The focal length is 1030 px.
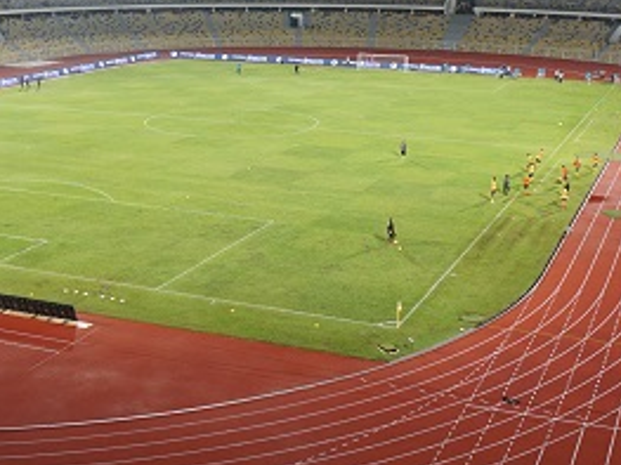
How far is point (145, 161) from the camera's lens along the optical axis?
45830 mm

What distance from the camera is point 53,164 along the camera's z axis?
45206 mm

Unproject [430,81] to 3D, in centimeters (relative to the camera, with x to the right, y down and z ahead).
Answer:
(878, -1100, 7385)

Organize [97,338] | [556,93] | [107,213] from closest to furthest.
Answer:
[97,338] → [107,213] → [556,93]

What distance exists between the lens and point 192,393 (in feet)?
75.3

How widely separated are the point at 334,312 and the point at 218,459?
326 inches

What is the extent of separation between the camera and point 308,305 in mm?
28298

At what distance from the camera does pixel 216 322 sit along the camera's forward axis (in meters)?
27.2

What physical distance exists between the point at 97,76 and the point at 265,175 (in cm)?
3454

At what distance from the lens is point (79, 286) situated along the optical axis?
29848mm

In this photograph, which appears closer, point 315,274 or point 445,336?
point 445,336

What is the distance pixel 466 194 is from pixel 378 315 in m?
14.2

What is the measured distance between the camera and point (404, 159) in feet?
154

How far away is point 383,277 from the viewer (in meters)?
30.7

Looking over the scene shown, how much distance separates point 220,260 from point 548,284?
10.0m

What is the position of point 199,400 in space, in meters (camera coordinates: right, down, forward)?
(-2.38, 3.60, 22.61)

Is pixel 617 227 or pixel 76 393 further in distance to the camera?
pixel 617 227

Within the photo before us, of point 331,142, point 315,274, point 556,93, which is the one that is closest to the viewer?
point 315,274

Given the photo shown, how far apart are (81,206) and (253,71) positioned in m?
41.1

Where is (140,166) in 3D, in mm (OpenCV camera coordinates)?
(-7395, -2909, 44974)

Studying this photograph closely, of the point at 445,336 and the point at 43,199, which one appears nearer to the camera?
the point at 445,336

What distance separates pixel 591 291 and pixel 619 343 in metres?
4.06

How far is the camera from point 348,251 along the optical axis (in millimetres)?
33209
